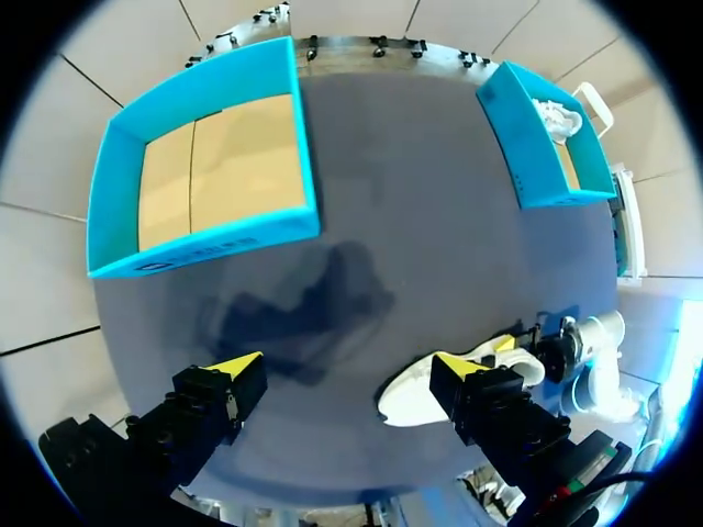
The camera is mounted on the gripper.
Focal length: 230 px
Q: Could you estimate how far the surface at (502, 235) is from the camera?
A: About 37.2 centimeters.
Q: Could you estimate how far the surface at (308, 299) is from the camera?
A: About 34.4 centimeters.
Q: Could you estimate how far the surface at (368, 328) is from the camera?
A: About 35.1 centimeters.
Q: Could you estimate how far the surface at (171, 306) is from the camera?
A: About 32.2 centimeters.
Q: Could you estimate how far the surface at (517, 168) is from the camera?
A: About 34.8 centimeters.
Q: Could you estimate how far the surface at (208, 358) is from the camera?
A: About 32.8 centimeters.
